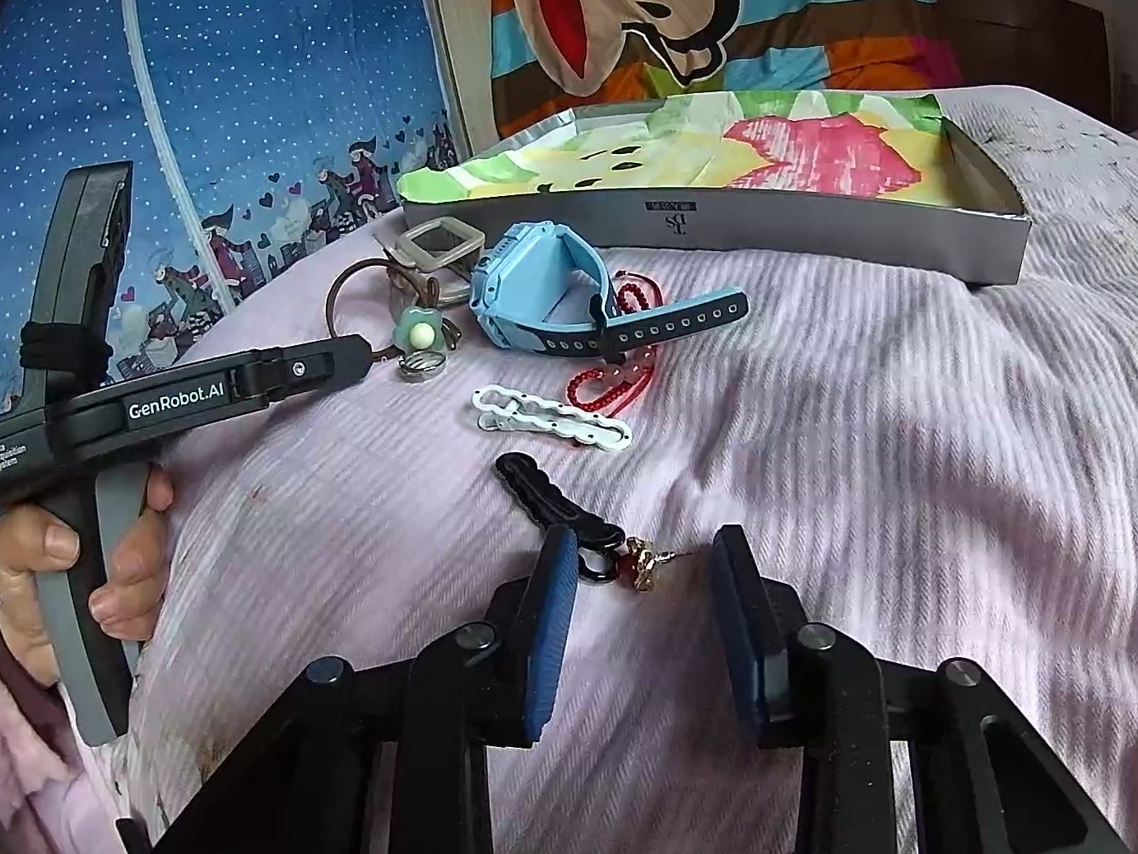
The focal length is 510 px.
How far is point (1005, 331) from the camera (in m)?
0.137
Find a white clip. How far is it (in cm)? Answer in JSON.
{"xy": [559, 419], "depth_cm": 17.0}
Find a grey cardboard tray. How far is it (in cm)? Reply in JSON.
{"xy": [979, 245], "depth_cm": 16.7}
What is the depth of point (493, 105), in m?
1.249
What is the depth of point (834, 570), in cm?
10.8
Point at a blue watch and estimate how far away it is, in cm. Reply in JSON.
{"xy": [522, 278], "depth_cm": 19.8}
